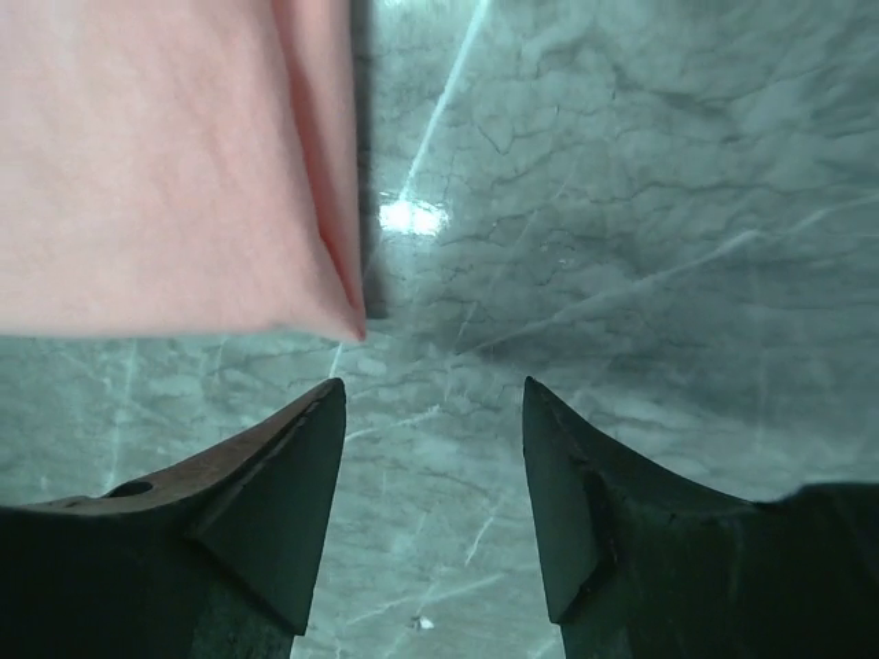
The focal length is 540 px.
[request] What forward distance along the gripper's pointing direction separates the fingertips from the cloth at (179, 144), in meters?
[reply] 0.040 m ahead.
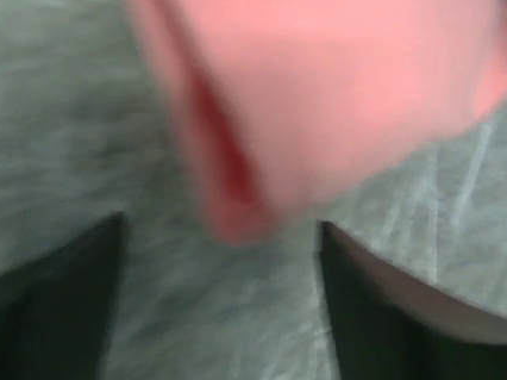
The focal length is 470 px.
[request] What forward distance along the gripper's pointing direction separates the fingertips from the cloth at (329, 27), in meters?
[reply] 0.073 m ahead.
